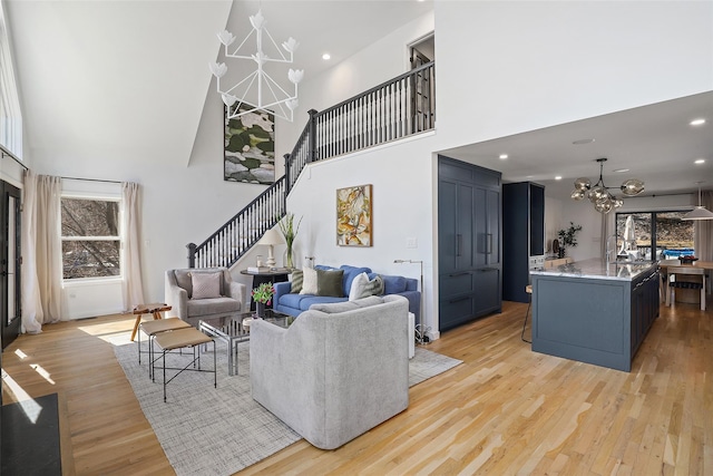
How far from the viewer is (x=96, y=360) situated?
3.98 metres

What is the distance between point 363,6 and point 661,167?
5.32 metres

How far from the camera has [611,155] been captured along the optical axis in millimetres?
4777

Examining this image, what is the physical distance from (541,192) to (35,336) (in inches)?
357

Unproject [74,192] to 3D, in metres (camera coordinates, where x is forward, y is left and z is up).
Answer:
(5.97, 4.66, 0.75)

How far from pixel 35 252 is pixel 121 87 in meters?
2.75

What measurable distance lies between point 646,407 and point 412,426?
6.29ft

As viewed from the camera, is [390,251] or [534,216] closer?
[390,251]

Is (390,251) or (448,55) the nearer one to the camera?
(448,55)

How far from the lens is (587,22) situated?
3.25 m

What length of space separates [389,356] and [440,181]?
285cm

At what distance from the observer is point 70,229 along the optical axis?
610 centimetres

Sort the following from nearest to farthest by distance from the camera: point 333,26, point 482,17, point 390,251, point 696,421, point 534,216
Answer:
point 696,421 → point 482,17 → point 390,251 → point 333,26 → point 534,216

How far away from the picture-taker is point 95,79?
532 centimetres

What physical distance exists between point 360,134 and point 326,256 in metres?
2.13

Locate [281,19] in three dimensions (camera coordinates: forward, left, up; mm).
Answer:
(6188, 1286, 3735)

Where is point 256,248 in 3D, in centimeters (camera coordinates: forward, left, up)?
(705, 194, -20)

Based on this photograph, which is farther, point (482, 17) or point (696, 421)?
point (482, 17)

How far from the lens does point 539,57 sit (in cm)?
357

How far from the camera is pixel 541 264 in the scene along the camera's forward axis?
7445 millimetres

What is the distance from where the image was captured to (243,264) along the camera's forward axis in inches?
271

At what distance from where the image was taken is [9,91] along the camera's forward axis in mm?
4922

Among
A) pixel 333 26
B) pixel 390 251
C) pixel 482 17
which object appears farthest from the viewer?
pixel 333 26
